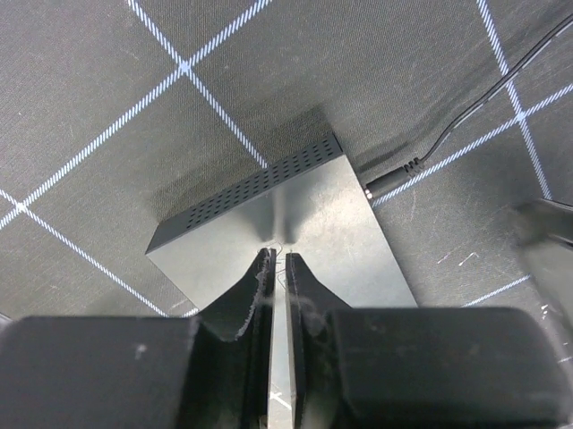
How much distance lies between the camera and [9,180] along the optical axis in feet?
0.531

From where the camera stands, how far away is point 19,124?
0.489 feet

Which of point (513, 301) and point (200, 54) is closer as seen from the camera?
point (200, 54)

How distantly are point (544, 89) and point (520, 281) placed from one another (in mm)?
117

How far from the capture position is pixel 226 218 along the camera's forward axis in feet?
0.491

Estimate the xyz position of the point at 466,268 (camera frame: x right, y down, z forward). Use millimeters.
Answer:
(106, 31, 206)

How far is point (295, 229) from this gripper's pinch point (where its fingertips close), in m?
0.015

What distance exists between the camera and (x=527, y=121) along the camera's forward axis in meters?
0.160

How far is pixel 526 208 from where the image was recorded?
0.151 m

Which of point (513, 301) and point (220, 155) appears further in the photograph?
point (513, 301)

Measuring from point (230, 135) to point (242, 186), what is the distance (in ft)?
0.076

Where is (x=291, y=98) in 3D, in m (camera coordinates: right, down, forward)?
(0.002, -0.050, 0.150)

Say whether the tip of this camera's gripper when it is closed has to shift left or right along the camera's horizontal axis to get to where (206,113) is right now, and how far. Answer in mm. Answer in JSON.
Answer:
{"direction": "left", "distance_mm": 31}

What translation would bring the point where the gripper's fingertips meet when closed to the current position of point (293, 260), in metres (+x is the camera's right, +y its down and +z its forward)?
(0.005, -0.002, -0.019)

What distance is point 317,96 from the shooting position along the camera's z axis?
0.150 meters

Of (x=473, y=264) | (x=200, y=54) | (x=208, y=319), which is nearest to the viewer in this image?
(x=208, y=319)

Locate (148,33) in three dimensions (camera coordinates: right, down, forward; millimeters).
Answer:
(-54, -70, 134)

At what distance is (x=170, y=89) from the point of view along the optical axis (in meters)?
0.145

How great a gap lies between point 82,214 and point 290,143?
109 millimetres

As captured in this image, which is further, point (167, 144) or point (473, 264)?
point (473, 264)

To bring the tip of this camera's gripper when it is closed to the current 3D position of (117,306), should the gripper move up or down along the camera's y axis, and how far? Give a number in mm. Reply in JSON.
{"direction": "down", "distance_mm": 35}

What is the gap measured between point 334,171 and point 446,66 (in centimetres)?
6.6

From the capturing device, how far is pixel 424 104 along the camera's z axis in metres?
0.154

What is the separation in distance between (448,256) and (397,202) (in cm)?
5.1

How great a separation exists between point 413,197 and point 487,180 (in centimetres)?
3.8

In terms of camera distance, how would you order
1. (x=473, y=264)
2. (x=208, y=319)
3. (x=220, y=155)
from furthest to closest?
(x=473, y=264), (x=220, y=155), (x=208, y=319)

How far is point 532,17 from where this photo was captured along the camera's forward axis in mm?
138
